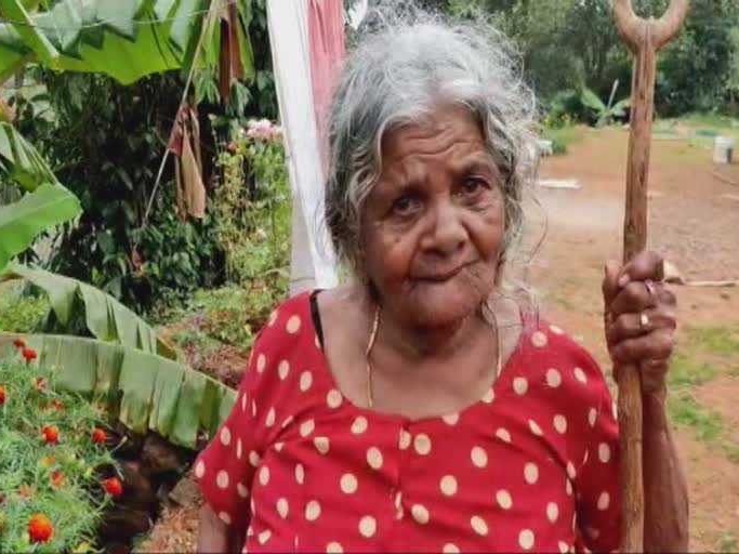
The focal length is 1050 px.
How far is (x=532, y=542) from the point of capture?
1.50m

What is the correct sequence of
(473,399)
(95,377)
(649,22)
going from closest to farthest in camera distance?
1. (649,22)
2. (473,399)
3. (95,377)

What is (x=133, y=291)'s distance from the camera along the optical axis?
6379 mm

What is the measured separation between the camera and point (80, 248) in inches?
257

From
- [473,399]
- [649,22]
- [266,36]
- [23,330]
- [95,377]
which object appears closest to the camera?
[649,22]

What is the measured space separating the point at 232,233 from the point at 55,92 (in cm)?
133

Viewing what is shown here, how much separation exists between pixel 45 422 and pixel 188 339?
1.40 m

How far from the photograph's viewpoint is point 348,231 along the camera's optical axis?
164 cm

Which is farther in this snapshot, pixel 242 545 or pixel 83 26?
pixel 83 26

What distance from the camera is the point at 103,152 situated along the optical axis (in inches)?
249

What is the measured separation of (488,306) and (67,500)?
1.79 m

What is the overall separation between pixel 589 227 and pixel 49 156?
490 centimetres

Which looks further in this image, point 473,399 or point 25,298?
point 25,298

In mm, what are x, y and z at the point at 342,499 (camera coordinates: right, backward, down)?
(-41, -1570, 334)

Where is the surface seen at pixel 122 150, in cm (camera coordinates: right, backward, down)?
(-149, -632, -76)

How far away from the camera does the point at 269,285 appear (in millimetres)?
5299

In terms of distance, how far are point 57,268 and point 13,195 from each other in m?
1.24

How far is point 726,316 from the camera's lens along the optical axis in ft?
21.0

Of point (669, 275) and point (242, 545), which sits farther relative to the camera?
point (669, 275)

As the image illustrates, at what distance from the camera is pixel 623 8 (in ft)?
4.46

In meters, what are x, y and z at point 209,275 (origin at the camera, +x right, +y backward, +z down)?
(-1.00, -6.56, -0.01)

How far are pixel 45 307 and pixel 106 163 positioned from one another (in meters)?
1.04

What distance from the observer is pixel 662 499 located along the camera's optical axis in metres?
1.49
